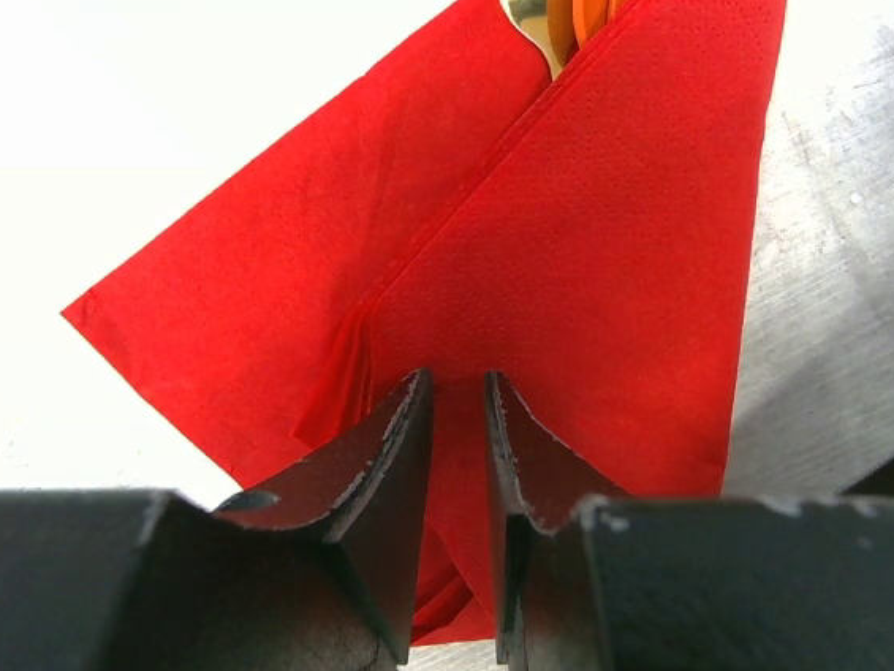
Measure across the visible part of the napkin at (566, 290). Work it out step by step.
Physical size: about 13.3 cm
Endpoints: (385, 59), (719, 484)
Apparent size = sqrt((719 - 385)^2 + (484 - 59)^2) = 541 px
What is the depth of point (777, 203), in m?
0.156
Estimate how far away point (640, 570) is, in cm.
3.2
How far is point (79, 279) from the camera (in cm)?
13.8
